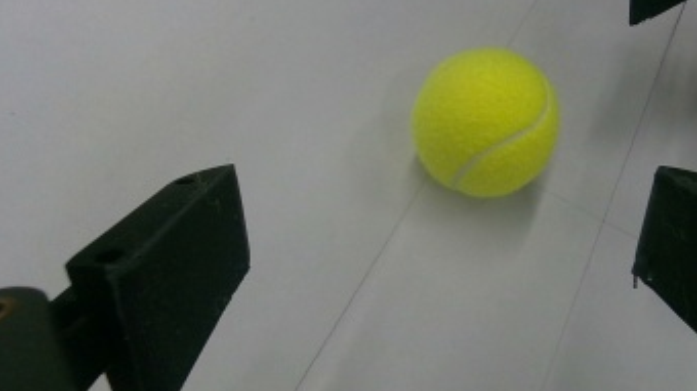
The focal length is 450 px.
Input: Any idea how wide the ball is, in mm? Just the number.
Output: 63
